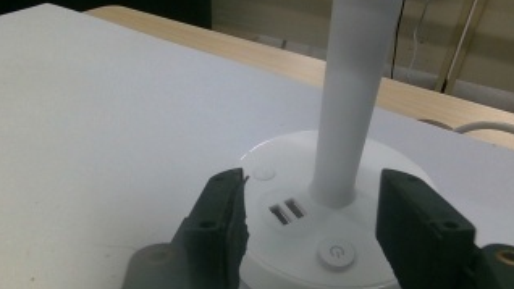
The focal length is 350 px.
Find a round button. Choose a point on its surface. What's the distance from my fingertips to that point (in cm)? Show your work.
Where the fingertips would meet: at (308, 196), depth ≈ 11.2 cm
Round button: at (337, 249), depth ≈ 15.0 cm
Forward = object depth - fingertip depth = 15.0 - 11.2 = 3.8 cm
Right of the fingertips ≈ 1.5 cm
Down from the fingertips ≈ 2.5 cm
Distance = √(forward² + right² + down²) = √(3.8² + 1.5² + 2.5²) = 4.8 cm
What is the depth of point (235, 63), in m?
0.364
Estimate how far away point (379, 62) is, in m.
0.128
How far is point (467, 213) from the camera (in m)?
0.213
